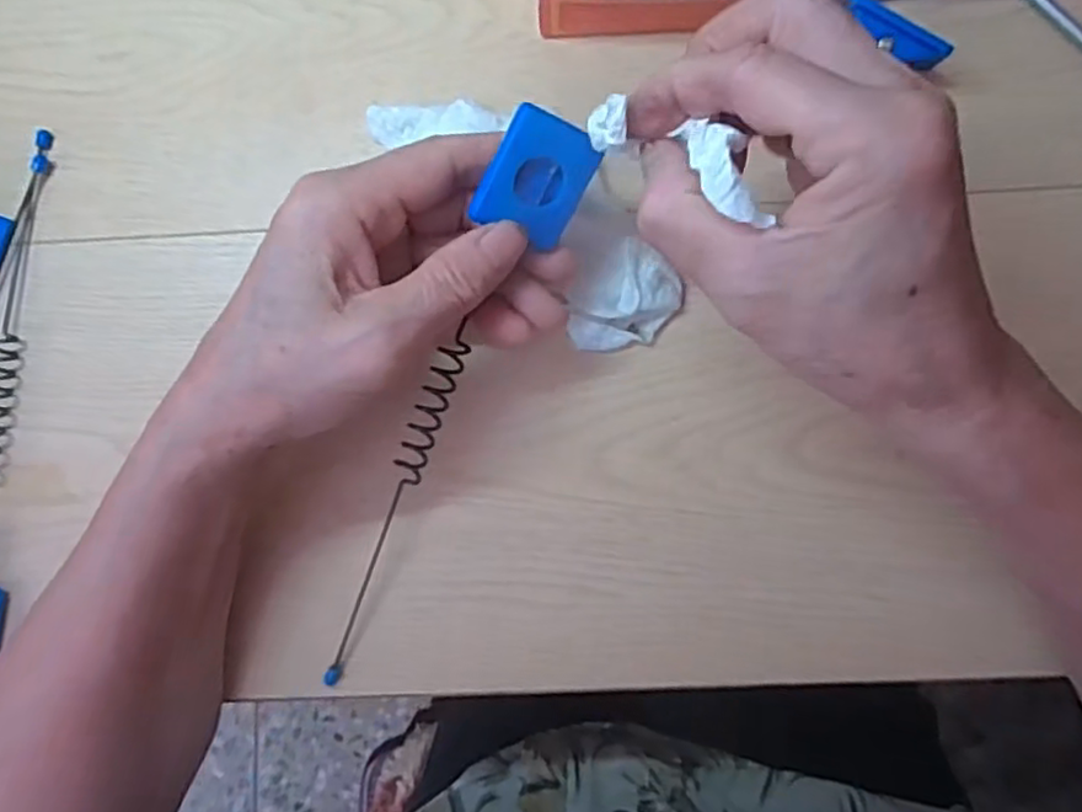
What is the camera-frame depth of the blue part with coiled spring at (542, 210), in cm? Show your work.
Edge pixels: (592, 145), (323, 682)
Physical size parallel to the image plane ≈ 22.7 cm
Size in the image = √((592 - 323)² + (682 - 145)²) = 601 px
Focal length ≈ 780 px
Distance from the camera = focal length · physical size / size in the image = 780 · 22.7 / 601 = 29.5 cm
